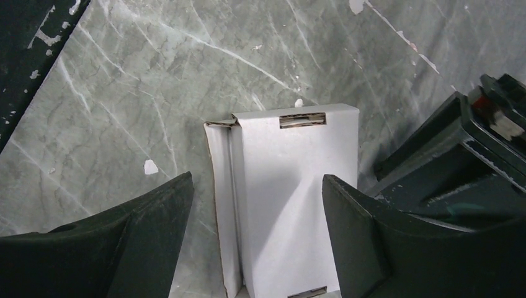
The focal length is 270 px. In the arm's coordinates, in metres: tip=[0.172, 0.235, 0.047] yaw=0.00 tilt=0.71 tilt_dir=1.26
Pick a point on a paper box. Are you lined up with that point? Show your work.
Paper box: pixel (278, 147)
Going straight down, the gripper lands at: (252, 174)
Error right in the image ≈ 0.016 m
Error up in the image ≈ 0.016 m
Image right, in the arm's axes = (cos(yaw), sin(yaw)) = (cos(0.00), sin(0.00)) = (1.000, 0.000)
Image up, in the arm's axes = (-sin(yaw), cos(yaw)) = (0.000, 1.000)
Move = error right · image right + error up · image up = 0.016 · (1.000, 0.000) + 0.016 · (0.000, 1.000) = (0.016, 0.016) m
New position = tip + move = (0.172, 0.235) + (0.016, 0.016) = (0.188, 0.251) m
Length of the move = √(0.016² + 0.016²) = 0.023 m
Lined up (within 0.02 m)? 0.023 ≥ 0.02, so no
